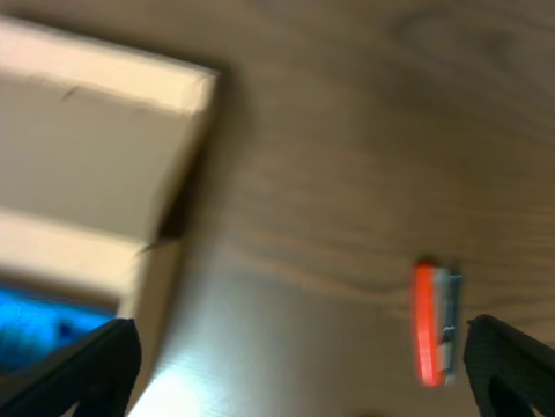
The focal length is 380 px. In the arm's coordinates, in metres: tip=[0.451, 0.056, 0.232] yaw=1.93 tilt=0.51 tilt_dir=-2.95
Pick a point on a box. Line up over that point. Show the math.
Box: pixel (72, 115)
Spot straight below the gripper: (275, 264)
Gap right in the picture: about -0.162 m
Gap up in the picture: about 0.120 m
Picture right, in the arm's axes = (cos(yaw), sin(yaw)) = (cos(1.93), sin(1.93)) = (-0.352, 0.936)
Picture up, in the arm's axes = (-sin(yaw), cos(yaw)) = (-0.936, -0.352)
Move = gap right * picture right + gap up * picture up = -0.162 * (-0.352, 0.936) + 0.120 * (-0.936, -0.352) = (-0.055, -0.194) m
Target = tip + move = (0.451, 0.056) + (-0.055, -0.194) = (0.396, -0.138) m
Distance to move = sqrt((-0.055)^2 + (-0.194)^2) = 0.202 m
Lined up before moving (within 0.02 m)? 0.202 >= 0.02, so no
